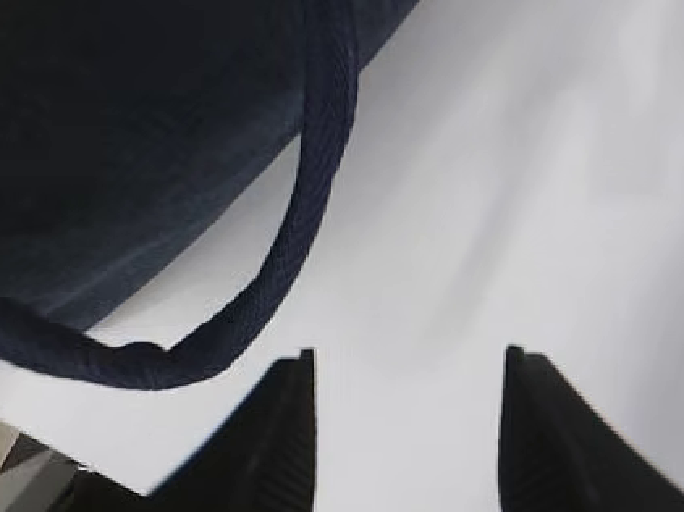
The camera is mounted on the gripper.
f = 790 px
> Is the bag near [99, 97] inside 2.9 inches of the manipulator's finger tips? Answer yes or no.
No
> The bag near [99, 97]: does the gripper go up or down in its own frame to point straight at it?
Up
